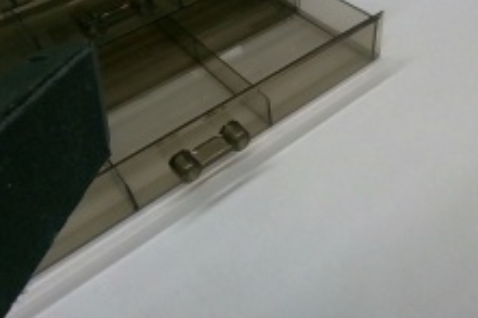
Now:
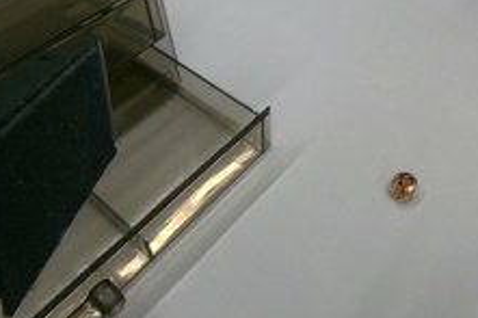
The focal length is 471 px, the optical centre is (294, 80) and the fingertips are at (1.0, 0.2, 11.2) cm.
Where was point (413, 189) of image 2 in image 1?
out of view
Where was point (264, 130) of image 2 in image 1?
[376, 37]
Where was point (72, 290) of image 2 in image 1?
[203, 118]
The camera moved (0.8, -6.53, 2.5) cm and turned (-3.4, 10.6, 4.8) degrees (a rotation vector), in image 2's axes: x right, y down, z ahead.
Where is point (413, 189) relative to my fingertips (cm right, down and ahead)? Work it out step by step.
Match in image 1: out of view, so can't triangulate
Depth ≈ 21.9 cm
Right of the camera = (x - centre x) * depth / focal length = (413 - 294) * 21.9 / 471 = 5.5 cm
Down from the camera = (y - centre y) * depth / focal length = (189 - 80) * 21.9 / 471 = 5.1 cm
From the fingertips = (right, down, depth) - fingertips = (5.5, 5.1, 21.9) - (1.0, 0.2, 11.2) = (4.5, 4.9, 10.7) cm
Would the fingertips close on that exact spot? no
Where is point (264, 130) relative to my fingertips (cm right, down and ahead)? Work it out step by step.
Match in image 1: (376, 37)
Lens distortion: small
Without the rotation = (376, 37) rotated by (3.4, -10.6, -4.8) degrees = (283, 6)
Shift in y = 6 - 130 = -124 px
Pixels from centre = 6 - 80 = -74 px
Depth = (focal length * move down - pixels from centre * move ahead) / shift = (471 * (-6.53) - (-74) * 2.5) / (-124) = (-3075.63 - (-185)) / (-124) = -2890.63 / (-124) = 23.3 cm
Right of the camera = (x - centre x) * depth / focal length = (264 - 294) * 23.3 / 471 = -1.5 cm
Down from the camera = (y - centre y) * depth / focal length = (130 - 80) * 23.3 / 471 = 2.5 cm
From the fingertips = (right, down, depth) - fingertips = (-1.5, 2.5, 23.3) - (1.0, 0.2, 11.2) = (-2.5, 2.3, 12.1) cm
Would the fingertips close on that exact spot? no
